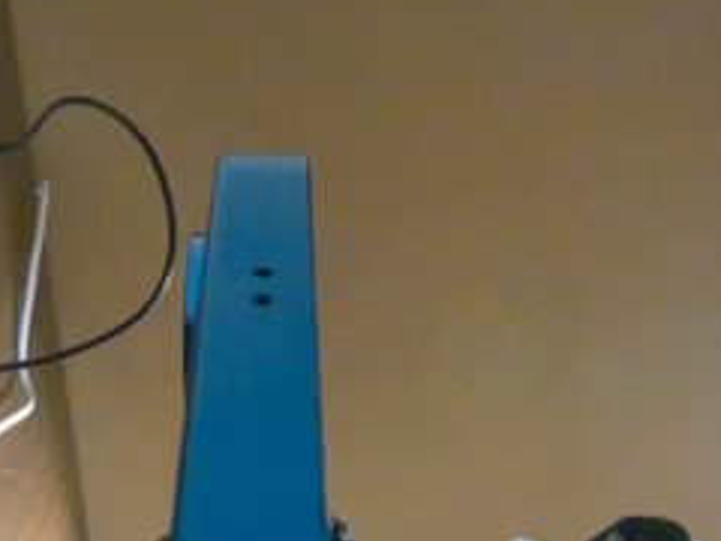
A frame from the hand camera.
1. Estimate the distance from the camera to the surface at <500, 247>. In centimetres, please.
The depth is 96.1 centimetres.
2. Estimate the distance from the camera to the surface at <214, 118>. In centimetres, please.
The depth is 92.3 centimetres.
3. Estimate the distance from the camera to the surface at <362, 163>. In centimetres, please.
The depth is 93.6 centimetres.
